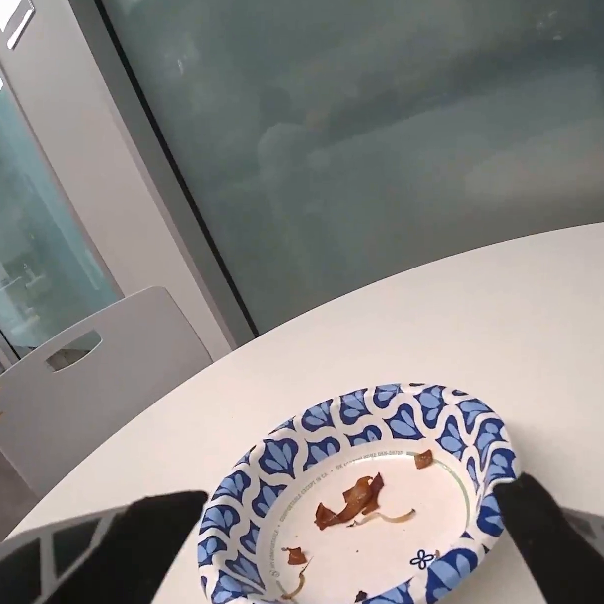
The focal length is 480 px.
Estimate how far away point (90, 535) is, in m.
0.08
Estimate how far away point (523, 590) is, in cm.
21.4
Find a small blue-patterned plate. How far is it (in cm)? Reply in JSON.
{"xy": [290, 581], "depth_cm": 26.9}
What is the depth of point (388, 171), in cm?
79.6
